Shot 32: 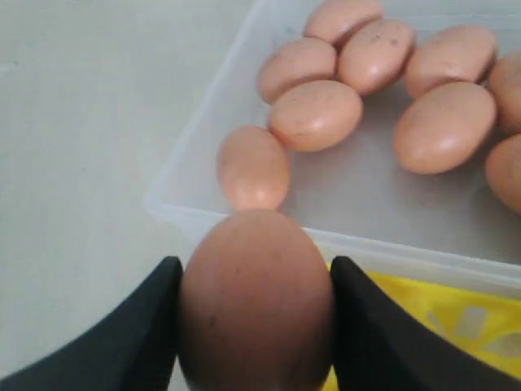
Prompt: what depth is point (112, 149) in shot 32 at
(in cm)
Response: 32.3 cm

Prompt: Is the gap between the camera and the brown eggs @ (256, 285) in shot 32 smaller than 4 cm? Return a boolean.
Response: false

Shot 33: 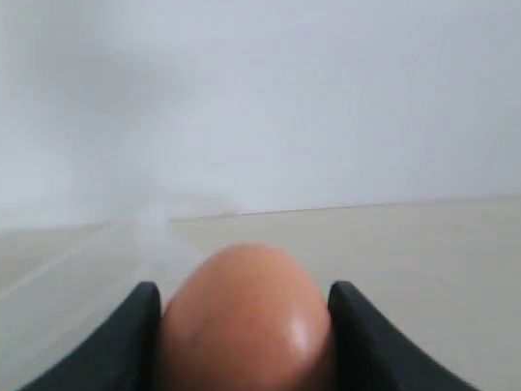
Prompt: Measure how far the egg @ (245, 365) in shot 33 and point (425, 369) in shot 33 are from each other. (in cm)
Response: 2.9 cm

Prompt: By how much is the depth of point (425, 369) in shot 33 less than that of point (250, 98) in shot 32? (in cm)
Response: 20.5 cm

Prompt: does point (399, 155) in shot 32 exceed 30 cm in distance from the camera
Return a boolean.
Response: false

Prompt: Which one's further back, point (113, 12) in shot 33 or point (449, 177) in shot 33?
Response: point (449, 177) in shot 33

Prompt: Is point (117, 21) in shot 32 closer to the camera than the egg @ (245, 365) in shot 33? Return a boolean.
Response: false

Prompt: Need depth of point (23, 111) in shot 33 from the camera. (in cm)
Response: 48.2 cm

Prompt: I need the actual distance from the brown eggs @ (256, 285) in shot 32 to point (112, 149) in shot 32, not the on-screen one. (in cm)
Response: 26.9 cm

